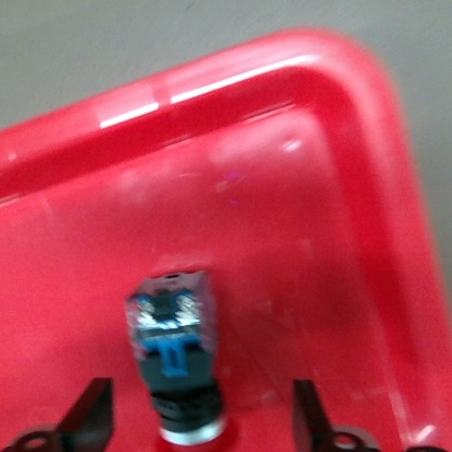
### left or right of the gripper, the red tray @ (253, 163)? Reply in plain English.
To grasp the red tray @ (253, 163), the jaws have to slide right.

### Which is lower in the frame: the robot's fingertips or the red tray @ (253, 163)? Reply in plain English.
The robot's fingertips are lower in the frame.

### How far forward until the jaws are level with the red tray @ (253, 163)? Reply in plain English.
Depth-wise, along the approach, the red tray @ (253, 163) lies in front of the fingers by 32 mm.

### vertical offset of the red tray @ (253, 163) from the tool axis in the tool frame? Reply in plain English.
The TCP, moving up or down in gripper coordinates to center on the red tray @ (253, 163), needs to go 92 mm up.

